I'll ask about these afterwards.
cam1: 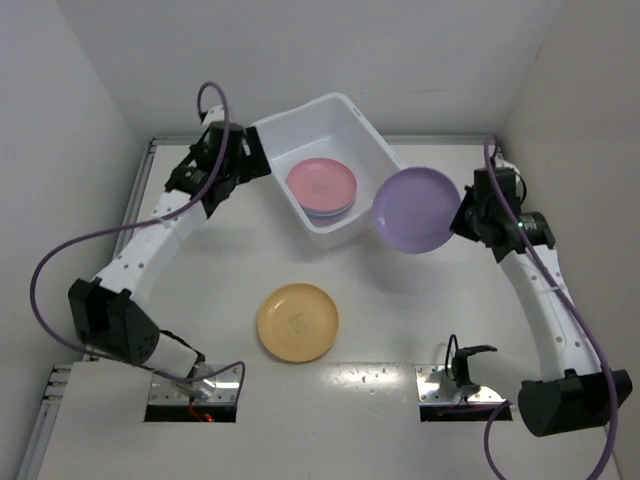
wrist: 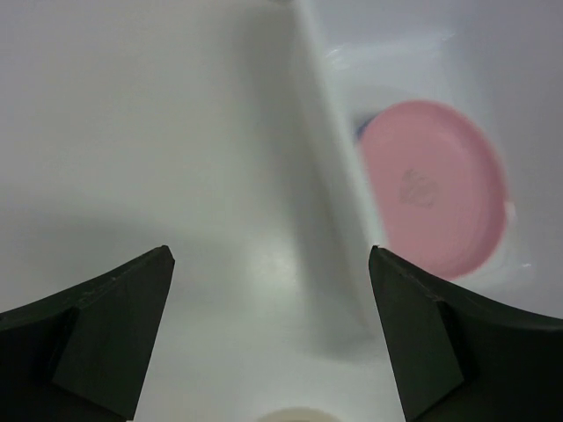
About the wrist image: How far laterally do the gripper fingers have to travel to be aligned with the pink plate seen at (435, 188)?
195 millimeters to the right
